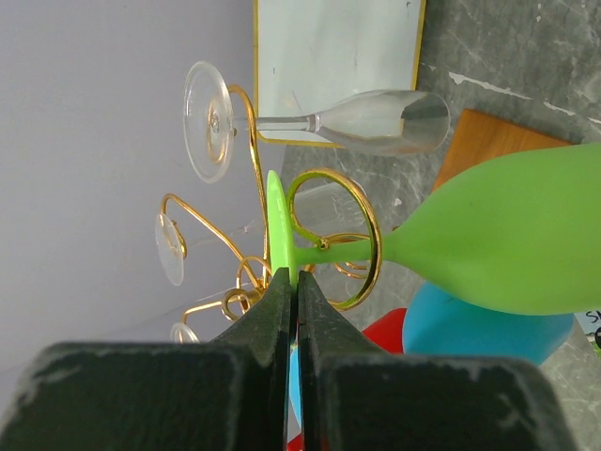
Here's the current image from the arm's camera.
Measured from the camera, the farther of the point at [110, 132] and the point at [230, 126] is the point at [110, 132].
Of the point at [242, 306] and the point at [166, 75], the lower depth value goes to the point at [242, 306].
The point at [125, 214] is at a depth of 58.2 centimeters.
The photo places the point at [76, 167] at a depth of 50.1 centimeters.
